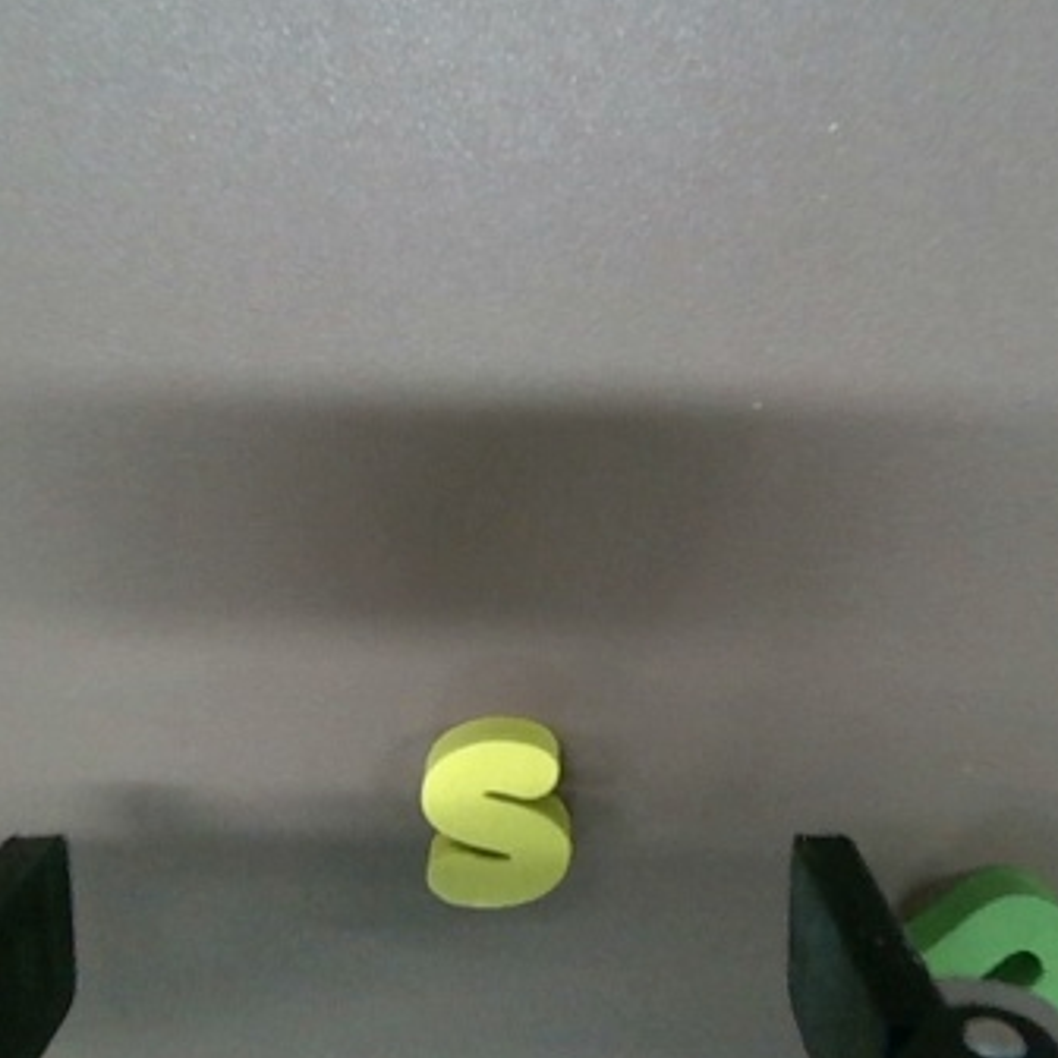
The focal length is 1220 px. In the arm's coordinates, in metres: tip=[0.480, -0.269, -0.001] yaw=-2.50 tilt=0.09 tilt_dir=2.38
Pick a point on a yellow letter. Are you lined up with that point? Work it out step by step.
Yellow letter: at (489, 773)
Where the gripper would land: (434, 857)
Gap right in the image: about 0.008 m
Gap up in the image: about 0.011 m
Image right, in the arm's axes = (cos(yaw), sin(yaw)) = (cos(-2.50), sin(-2.50)) = (-0.801, -0.598)
Image up, in the arm's axes = (-sin(yaw), cos(yaw)) = (0.598, -0.801)
Move = gap right * image right + gap up * image up = 0.008 * (-0.801, -0.598) + 0.011 * (0.598, -0.801) = (0.000, -0.014) m
Goal = tip + move = (0.480, -0.269) + (0.000, -0.014) = (0.480, -0.283) m
Length of the move = sqrt(0.000^2 + (-0.014)^2) = 0.014 m
Lined up (within 0.02 m)? 0.014 < 0.02, so yes
